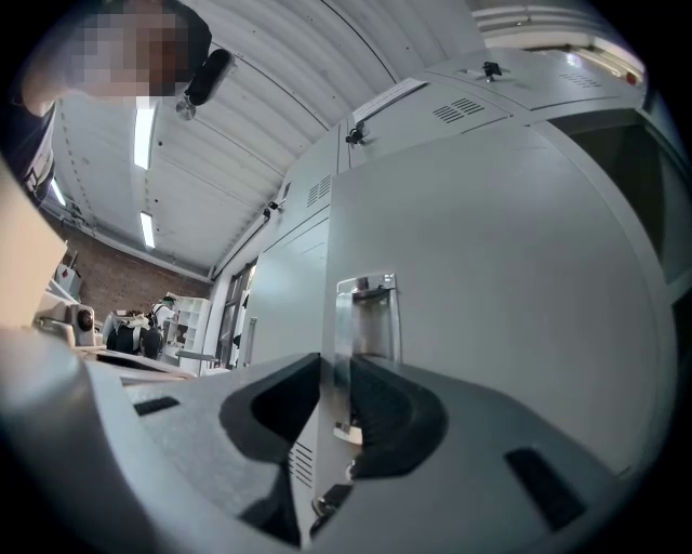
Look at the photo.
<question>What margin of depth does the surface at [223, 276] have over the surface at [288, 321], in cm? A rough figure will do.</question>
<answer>Close to 305 cm.</answer>
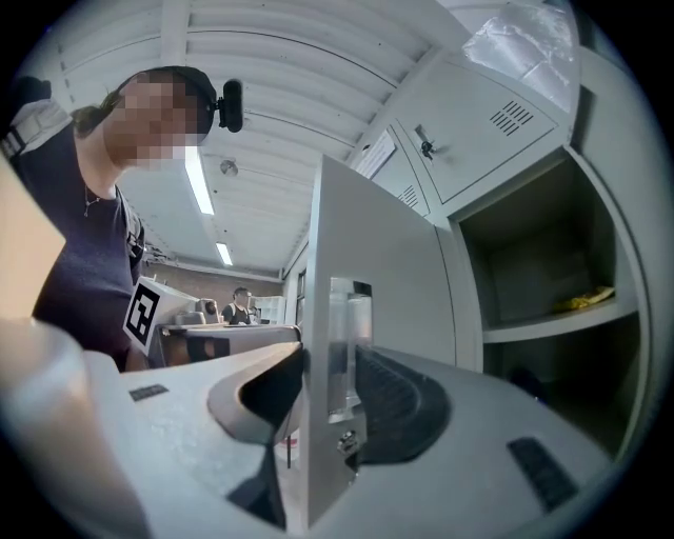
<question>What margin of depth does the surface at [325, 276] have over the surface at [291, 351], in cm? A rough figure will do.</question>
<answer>Close to 2 cm.</answer>
